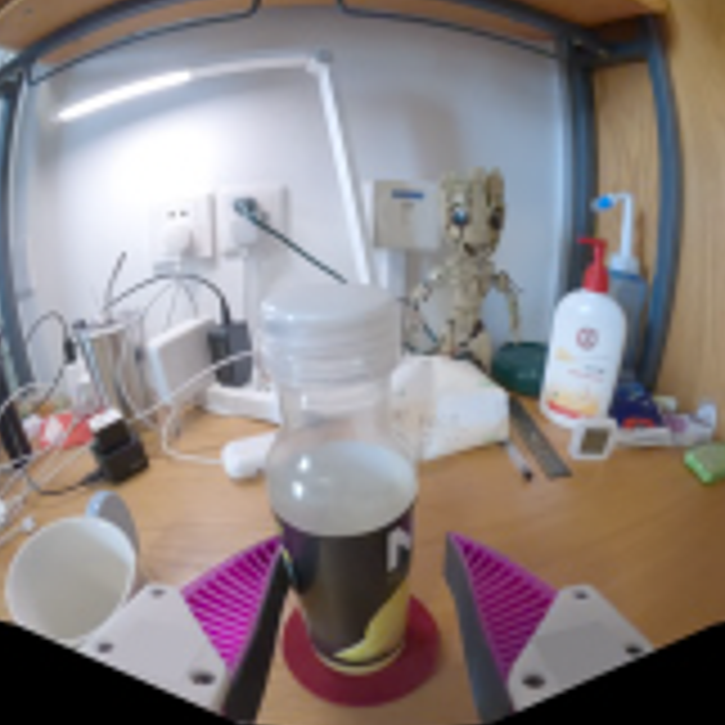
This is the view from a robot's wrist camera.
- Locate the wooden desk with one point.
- (628, 533)
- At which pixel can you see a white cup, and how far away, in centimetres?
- (69, 569), 15 cm
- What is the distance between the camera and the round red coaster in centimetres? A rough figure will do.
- The estimated depth of the round red coaster from the camera is 15 cm.
